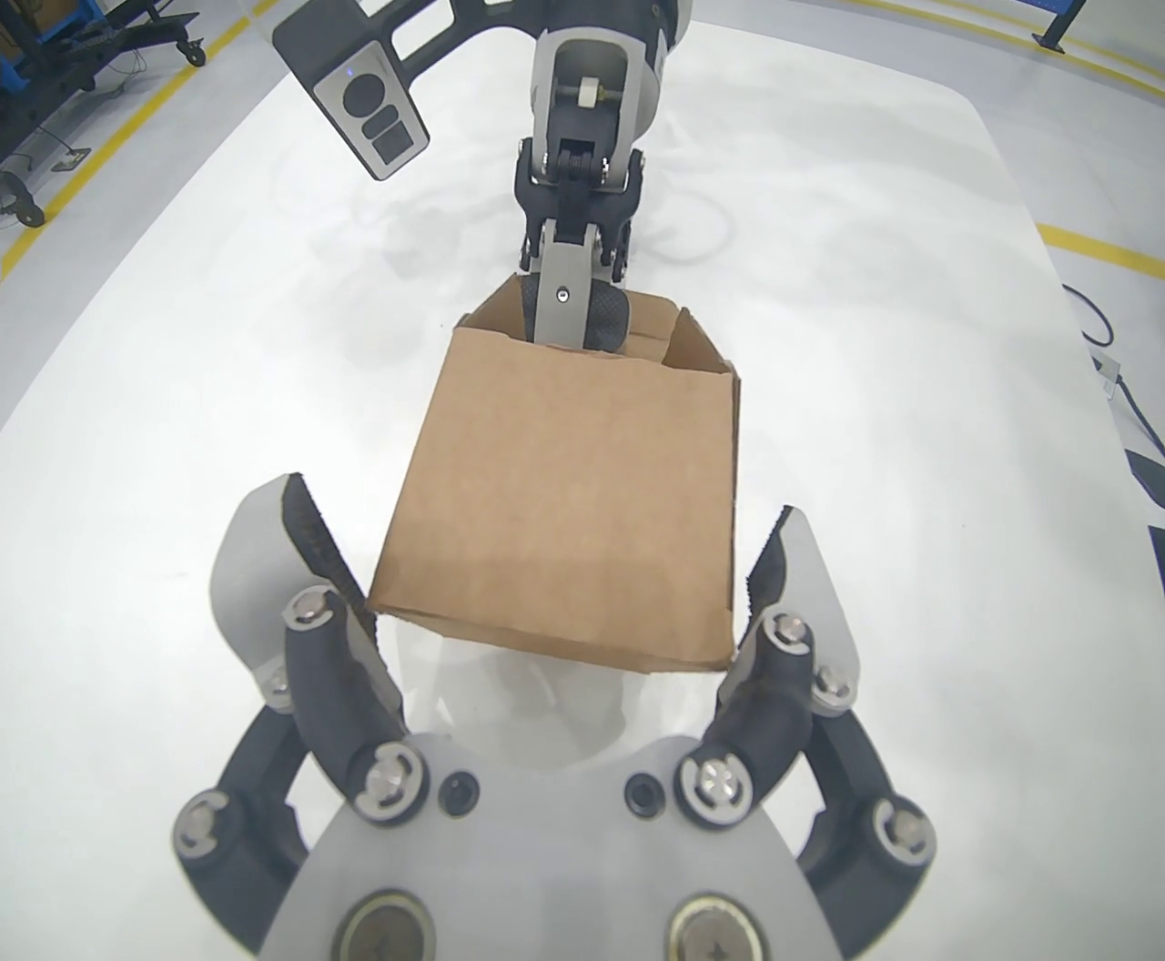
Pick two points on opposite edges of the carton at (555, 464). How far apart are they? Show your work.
Physical size ≈ 8.5 cm
Opposite edges: (418, 438), (735, 500)
Apparent size = √((735 − 418)² + (500 − 438)²) = 323 px
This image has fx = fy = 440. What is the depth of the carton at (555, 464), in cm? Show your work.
Depth = focal length × physical size ÷ apparent size = 440 × 8.5 ÷ 323 = 11.6 cm
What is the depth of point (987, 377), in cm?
22.9
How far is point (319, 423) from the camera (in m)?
0.201
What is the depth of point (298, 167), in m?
0.275
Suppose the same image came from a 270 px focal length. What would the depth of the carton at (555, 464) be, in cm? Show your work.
Depth = focal length × physical size ÷ apparent size = 270 × 8.5 ÷ 323 = 7.1 cm
